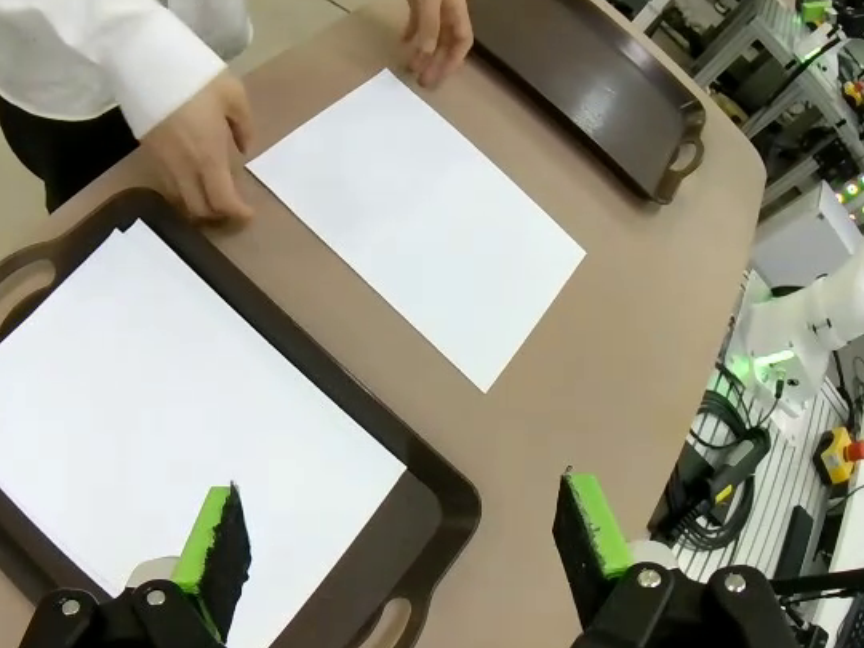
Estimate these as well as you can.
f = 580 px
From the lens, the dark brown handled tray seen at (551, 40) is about 708 mm away.
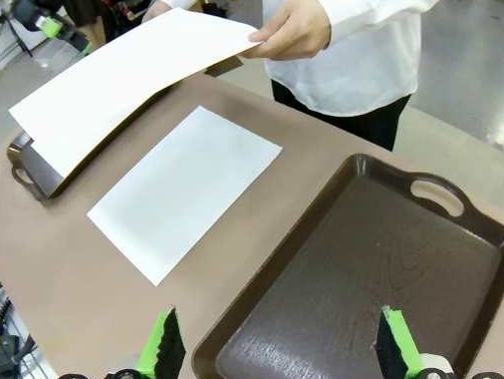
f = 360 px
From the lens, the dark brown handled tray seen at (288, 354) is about 427 mm away.
